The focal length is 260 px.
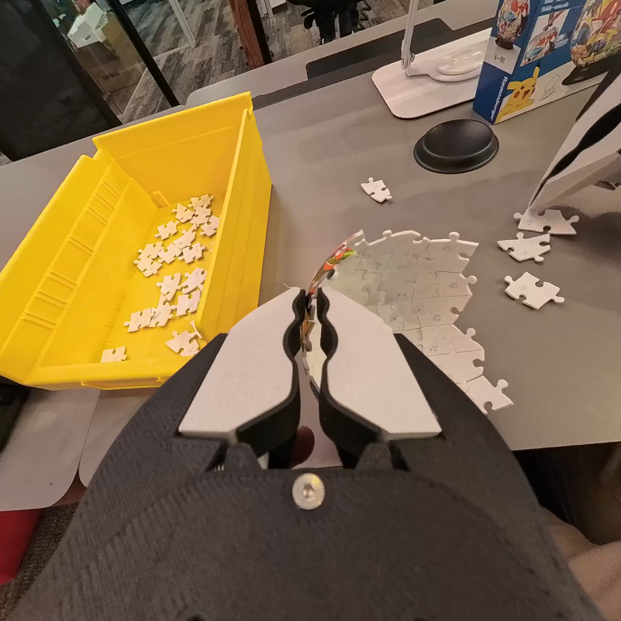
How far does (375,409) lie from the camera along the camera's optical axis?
68mm

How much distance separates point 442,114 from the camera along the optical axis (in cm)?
35.0

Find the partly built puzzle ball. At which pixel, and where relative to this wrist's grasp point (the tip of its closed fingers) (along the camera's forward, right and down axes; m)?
(420,289), offset (0.038, 0.076, -0.004)

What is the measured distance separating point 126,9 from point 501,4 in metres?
7.169

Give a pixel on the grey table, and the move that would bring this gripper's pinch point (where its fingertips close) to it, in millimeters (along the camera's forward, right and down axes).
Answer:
(336, 168), offset (207, 34, -181)

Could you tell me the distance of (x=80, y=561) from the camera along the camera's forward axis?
4.4cm

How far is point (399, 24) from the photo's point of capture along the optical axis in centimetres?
50.3

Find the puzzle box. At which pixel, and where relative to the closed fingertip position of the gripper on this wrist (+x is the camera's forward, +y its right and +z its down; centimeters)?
(524,60), offset (12.2, 21.7, -24.4)

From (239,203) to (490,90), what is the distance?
32.4cm

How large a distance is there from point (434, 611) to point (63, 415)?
1.253 ft

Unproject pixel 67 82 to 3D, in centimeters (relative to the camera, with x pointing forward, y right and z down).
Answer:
(74.5, -69.5, -65.2)

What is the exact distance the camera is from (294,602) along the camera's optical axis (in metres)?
0.037

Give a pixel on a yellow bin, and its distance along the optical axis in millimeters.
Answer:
(84, 268), 288 millimeters

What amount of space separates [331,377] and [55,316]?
314mm

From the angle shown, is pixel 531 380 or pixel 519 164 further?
pixel 519 164

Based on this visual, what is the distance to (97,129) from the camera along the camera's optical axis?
32.30 inches

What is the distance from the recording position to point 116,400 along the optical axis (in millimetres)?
263

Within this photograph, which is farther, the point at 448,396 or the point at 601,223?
the point at 601,223

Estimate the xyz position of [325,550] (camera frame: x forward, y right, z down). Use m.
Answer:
(0.042, 0.002, 0.039)

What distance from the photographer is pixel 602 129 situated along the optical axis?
19.9cm

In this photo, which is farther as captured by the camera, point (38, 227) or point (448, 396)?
point (38, 227)
